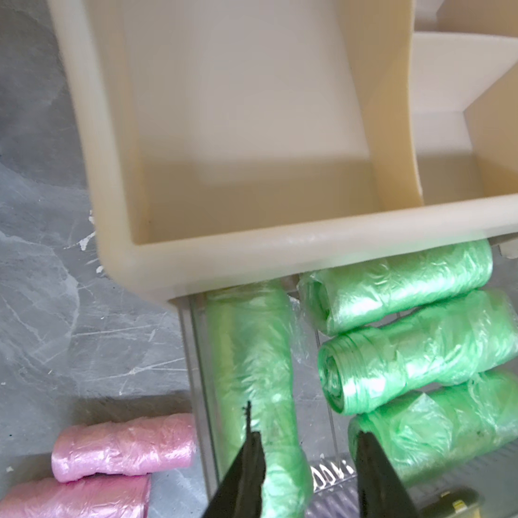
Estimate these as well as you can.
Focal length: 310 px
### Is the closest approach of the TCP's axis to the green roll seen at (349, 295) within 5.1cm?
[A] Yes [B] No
A

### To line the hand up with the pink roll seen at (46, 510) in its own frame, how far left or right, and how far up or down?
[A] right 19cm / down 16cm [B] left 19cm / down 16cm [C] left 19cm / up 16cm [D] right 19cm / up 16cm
B

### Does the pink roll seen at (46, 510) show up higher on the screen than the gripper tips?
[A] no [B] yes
A

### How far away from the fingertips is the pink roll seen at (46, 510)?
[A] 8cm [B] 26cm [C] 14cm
B

